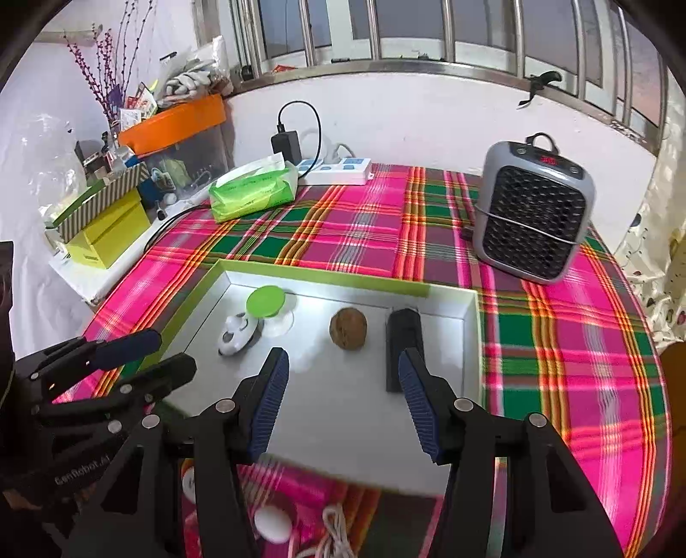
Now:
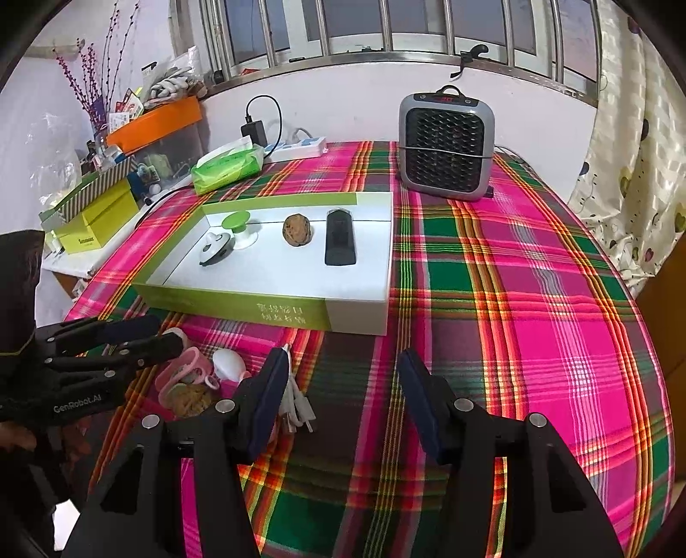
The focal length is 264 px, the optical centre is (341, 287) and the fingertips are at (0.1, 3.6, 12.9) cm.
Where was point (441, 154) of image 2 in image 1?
[529, 232]
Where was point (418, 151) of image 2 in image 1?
[504, 223]
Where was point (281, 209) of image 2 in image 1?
[326, 286]
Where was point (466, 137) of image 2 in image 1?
[563, 217]
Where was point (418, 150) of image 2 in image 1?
[504, 221]
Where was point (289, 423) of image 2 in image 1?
out of view
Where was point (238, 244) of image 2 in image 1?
[269, 330]
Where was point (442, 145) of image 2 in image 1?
[532, 219]
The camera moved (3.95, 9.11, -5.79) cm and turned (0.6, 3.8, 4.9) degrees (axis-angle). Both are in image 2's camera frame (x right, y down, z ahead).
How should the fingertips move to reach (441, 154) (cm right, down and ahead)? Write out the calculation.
In image 1: (529, 232)
Lens distortion: too large to triangulate
Estimated depth ~ 26.6 cm
Right of the camera ~ 11.7 cm
Down from the camera ~ -15.6 cm
From the fingertips = (right, down, depth) - fingertips = (11.7, -15.6, 26.6) - (0.1, 3.6, 12.9) = (11.6, -19.2, 13.7) cm
Between the fingers? no
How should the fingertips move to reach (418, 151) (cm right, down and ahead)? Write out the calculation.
In image 1: (504, 223)
Lens distortion: too large to triangulate
Estimated depth ~ 27.5 cm
Right of the camera ~ 9.2 cm
Down from the camera ~ -16.2 cm
From the fingertips = (right, down, depth) - fingertips = (9.2, -16.2, 27.5) - (0.1, 3.6, 12.9) = (9.1, -19.8, 14.6) cm
Between the fingers? no
